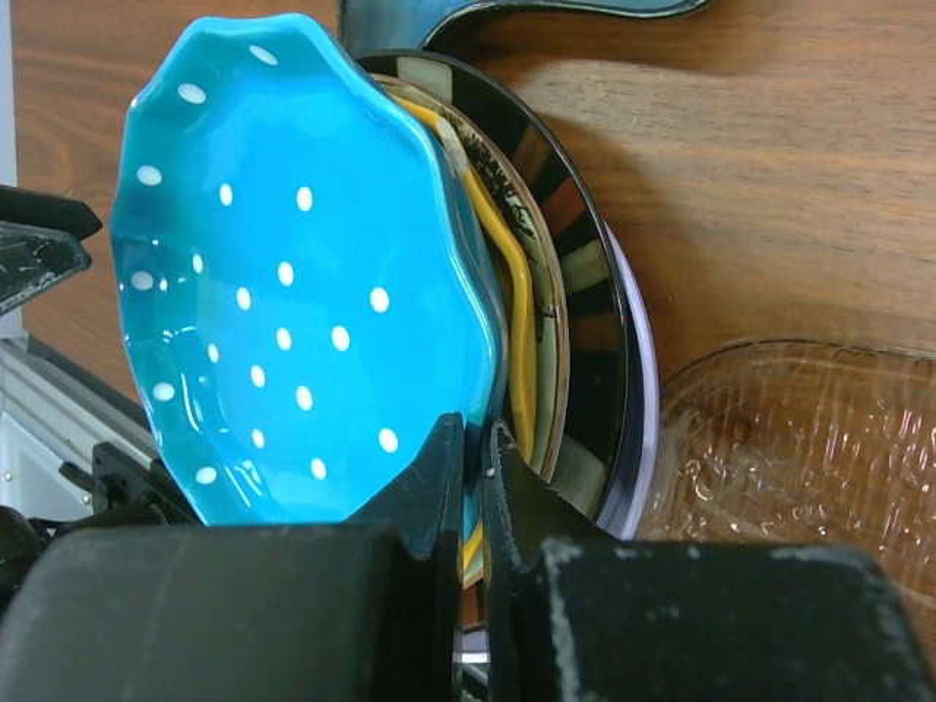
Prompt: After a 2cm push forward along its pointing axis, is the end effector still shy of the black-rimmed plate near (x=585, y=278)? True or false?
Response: True

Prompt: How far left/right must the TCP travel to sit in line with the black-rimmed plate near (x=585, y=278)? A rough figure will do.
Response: 0.03m to the right, more or less.

